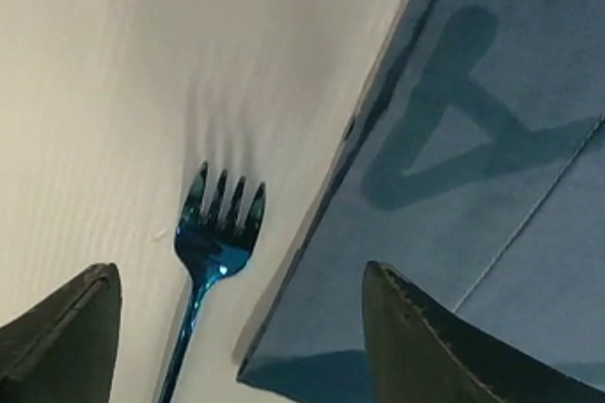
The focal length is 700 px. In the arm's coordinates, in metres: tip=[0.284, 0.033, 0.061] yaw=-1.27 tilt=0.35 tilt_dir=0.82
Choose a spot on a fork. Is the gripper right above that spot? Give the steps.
Fork: at (215, 245)
Going straight down, the gripper lands at: (273, 164)
Offset right in the image ≈ -0.016 m
Offset up in the image ≈ -0.027 m
Image right, in the arm's axes = (cos(yaw), sin(yaw)) = (cos(-1.27), sin(-1.27)) = (0.296, -0.955)
Image up, in the arm's axes = (-sin(yaw), cos(yaw)) = (0.955, 0.296)
Move = offset right × image right + offset up × image up = -0.016 × (0.296, -0.955) + (-0.027) × (0.955, 0.296) = (-0.031, 0.007) m
New position = tip + move = (0.284, 0.033) + (-0.031, 0.007) = (0.253, 0.040) m
Distance to move = √((-0.031)² + 0.007²) = 0.032 m
Lined up (within 0.02 m)? 0.032 ≥ 0.02, so no
